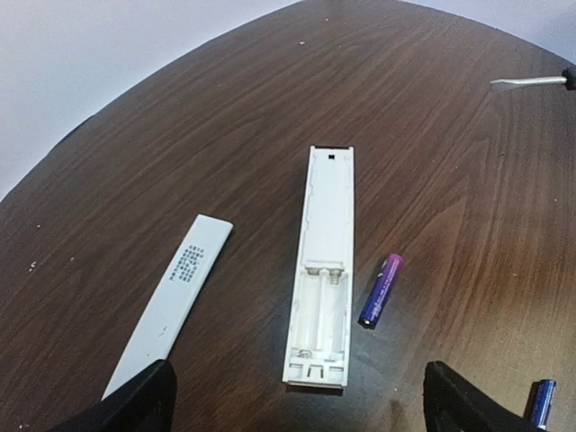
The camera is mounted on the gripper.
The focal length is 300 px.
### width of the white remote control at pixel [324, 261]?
3.0 cm or so.

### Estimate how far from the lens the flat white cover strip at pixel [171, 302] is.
It's 17.0 cm away.

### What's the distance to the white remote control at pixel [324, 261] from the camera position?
I'd estimate 15.7 cm.

